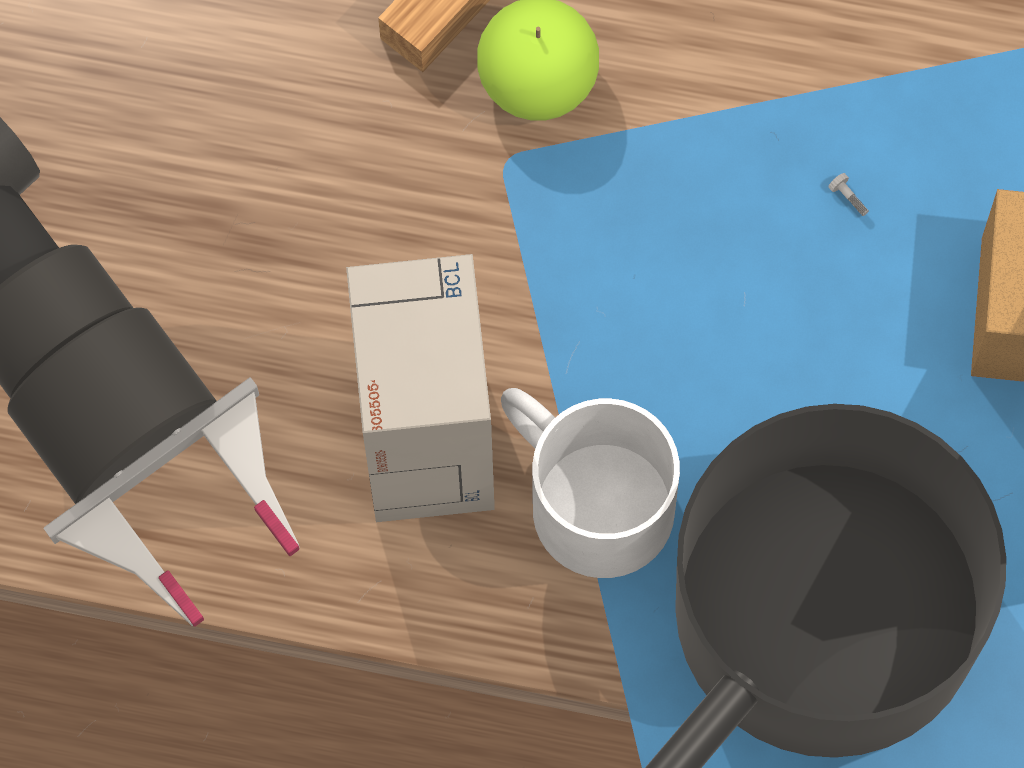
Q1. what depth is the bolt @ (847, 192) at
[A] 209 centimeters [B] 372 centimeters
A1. [A]

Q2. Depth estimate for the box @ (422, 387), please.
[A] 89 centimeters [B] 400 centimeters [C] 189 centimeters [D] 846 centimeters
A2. [C]

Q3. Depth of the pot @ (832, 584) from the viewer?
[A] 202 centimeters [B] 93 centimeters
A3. [A]

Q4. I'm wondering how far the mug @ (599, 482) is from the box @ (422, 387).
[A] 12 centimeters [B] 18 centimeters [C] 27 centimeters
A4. [B]

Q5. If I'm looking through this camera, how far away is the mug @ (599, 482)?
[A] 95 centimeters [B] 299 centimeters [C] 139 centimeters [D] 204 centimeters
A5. [D]

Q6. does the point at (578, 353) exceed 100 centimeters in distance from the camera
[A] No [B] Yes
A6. [B]

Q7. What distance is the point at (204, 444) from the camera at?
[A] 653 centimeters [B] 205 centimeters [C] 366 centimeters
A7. [B]

